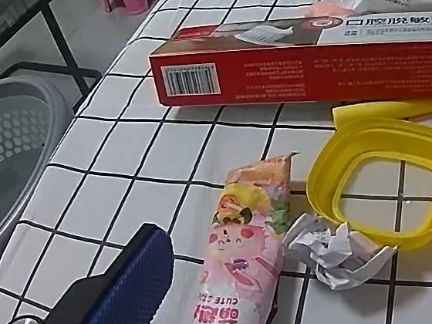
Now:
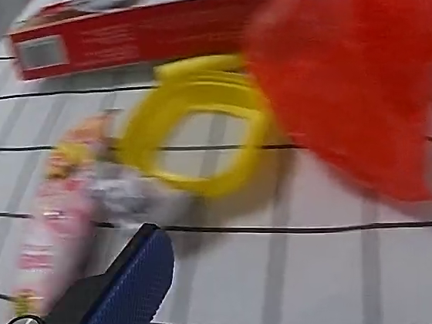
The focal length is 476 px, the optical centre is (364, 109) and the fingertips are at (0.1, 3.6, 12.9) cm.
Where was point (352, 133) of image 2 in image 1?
out of view
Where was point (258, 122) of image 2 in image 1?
out of view
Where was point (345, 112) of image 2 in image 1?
out of view
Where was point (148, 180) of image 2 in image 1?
[352, 234]
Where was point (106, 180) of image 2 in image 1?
[310, 233]
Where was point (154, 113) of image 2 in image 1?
[334, 158]
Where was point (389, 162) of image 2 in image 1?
out of view
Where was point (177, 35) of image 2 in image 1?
[354, 78]
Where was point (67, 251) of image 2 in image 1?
[252, 304]
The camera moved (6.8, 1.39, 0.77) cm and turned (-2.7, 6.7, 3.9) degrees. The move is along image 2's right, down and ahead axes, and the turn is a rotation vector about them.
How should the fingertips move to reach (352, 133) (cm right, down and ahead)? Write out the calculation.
In image 1: out of view, so can't triangulate
Depth by eye ≈ 18.0 cm
Right of the camera = (x − centre x) × depth / focal length = (352 − 364) × 18.0 / 476 = -0.5 cm
Down from the camera = (y − centre y) × depth / focal length = (133 − 109) × 18.0 / 476 = 0.9 cm
Offset = (right, down, depth) − fingertips = (-0.5, 0.9, 18.0) − (0.1, 3.6, 12.9) = (-0.6, -2.7, 5.1) cm
Is that point where the fingertips would close? no
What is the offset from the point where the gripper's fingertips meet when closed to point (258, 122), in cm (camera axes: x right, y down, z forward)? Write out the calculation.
In image 1: out of view, so can't triangulate
Depth by eye ≈ 22.8 cm
Right of the camera = (x − centre x) × depth / focal length = (258 − 364) × 22.8 / 476 = -5.1 cm
Down from the camera = (y − centre y) × depth / focal length = (122 − 109) × 22.8 / 476 = 0.6 cm
Offset = (right, down, depth) − fingertips = (-5.1, 0.6, 22.8) − (0.1, 3.6, 12.9) = (-5.2, -3.0, 9.9) cm
Is that point where the fingertips would close? no
